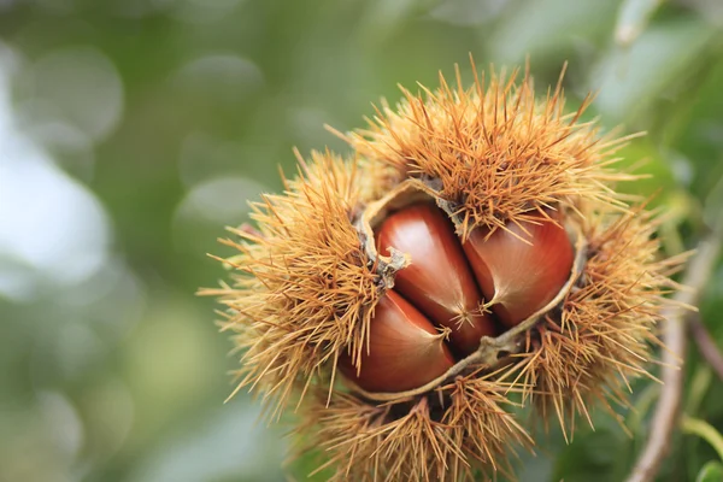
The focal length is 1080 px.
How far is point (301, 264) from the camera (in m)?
0.213
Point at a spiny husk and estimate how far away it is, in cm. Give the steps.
Pixel: (493, 151)
Opposite edges: (339, 134), (630, 177)
Apparent size = sqrt((630 - 339)**2 + (177 - 134)**2) = 294 px
Physical size ~ 6.0 cm
Depth = focal length * physical size / apparent size = 1080 * 6.0 / 294 = 22.0 cm
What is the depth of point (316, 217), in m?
0.218
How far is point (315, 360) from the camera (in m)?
0.219
